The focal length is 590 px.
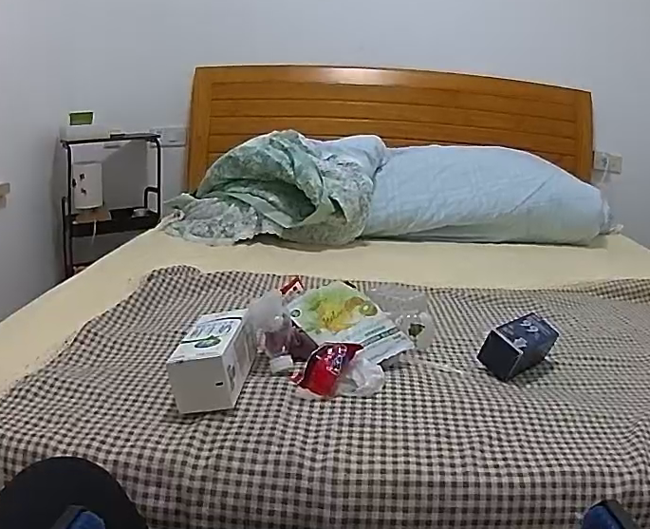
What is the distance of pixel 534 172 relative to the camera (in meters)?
1.861

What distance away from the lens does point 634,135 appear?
2425mm

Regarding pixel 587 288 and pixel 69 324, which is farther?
pixel 587 288

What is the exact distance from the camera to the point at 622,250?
179.3cm

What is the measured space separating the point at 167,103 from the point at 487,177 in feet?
4.607

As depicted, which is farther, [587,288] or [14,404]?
[587,288]

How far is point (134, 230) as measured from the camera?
7.708ft

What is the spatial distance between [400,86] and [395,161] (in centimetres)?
59.7

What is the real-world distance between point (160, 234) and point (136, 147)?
770 mm

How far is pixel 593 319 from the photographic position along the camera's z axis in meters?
1.100

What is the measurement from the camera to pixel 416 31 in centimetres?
236.1

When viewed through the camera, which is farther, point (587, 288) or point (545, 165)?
point (545, 165)

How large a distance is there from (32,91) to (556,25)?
219.9cm

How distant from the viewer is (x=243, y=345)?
745 millimetres

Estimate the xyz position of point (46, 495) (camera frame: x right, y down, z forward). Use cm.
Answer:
(-22.7, 17.8, 40.6)

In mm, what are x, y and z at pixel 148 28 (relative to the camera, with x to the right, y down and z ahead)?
(-769, -1053, 2346)

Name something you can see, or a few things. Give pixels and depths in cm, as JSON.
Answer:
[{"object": "yellow-green packet", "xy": [344, 314], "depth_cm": 84.5}, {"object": "red wrapper", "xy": [325, 369], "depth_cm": 72.7}, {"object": "white carton", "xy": [212, 360], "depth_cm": 64.6}, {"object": "checked cloth", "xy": [444, 436], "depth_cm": 64.2}, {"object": "black shelf cart", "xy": [107, 189], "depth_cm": 226.4}, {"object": "dark blue box", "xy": [517, 343], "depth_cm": 81.2}]

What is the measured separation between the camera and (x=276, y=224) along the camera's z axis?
1623 mm
